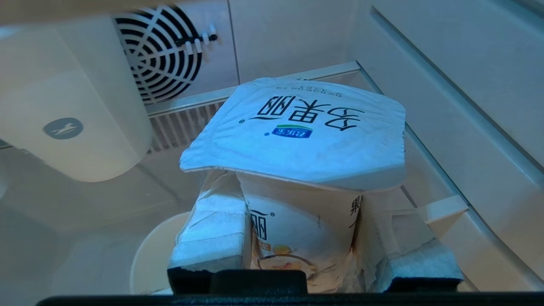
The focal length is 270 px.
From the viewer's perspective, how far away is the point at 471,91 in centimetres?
23.4

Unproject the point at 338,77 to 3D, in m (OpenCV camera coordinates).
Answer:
(0.100, -0.116, 0.417)

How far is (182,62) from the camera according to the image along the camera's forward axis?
0.388 m

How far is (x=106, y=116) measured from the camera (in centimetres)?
24.5

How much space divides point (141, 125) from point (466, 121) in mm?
324

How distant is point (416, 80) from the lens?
11.91 inches

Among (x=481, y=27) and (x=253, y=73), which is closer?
(x=481, y=27)

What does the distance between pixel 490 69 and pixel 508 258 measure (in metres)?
0.165

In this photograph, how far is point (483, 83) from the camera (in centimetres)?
22.1

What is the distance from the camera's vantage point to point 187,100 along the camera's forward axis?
1.333ft

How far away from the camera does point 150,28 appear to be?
32.3cm

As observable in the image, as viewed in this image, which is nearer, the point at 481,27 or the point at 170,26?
the point at 481,27

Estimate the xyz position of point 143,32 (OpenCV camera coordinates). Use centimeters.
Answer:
(-15.3, -14.2, 32.3)

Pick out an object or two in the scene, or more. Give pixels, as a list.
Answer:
- cup (297, 170)

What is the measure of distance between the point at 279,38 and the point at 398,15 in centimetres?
17.1

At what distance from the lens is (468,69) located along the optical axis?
9.18 inches

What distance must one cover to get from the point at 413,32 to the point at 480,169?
0.154m

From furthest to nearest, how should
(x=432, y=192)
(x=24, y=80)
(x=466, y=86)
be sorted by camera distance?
(x=432, y=192), (x=466, y=86), (x=24, y=80)
